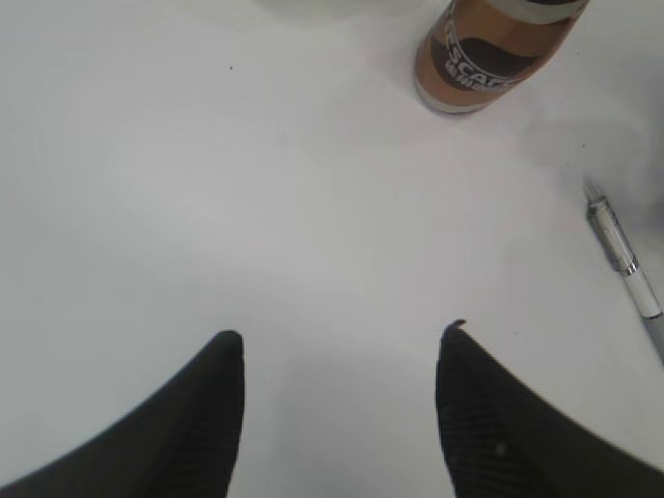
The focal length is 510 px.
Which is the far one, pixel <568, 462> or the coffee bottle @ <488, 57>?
coffee bottle @ <488, 57>
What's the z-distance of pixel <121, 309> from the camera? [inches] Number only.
11.5
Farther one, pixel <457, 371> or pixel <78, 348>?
pixel <78, 348>
